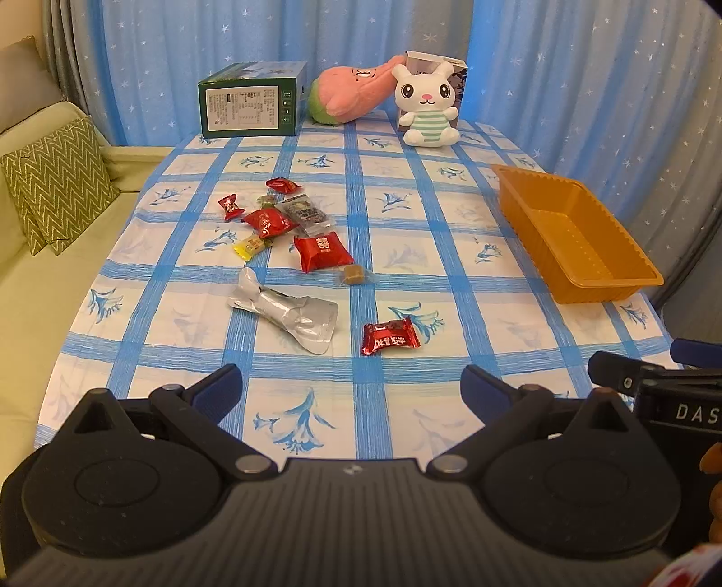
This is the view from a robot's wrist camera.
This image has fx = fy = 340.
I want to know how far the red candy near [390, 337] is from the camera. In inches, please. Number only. 12.2
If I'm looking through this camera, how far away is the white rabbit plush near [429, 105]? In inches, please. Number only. 23.2
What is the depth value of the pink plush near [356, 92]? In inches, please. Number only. 25.1
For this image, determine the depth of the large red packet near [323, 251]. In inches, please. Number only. 14.5
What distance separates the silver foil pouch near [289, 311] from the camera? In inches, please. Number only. 12.3
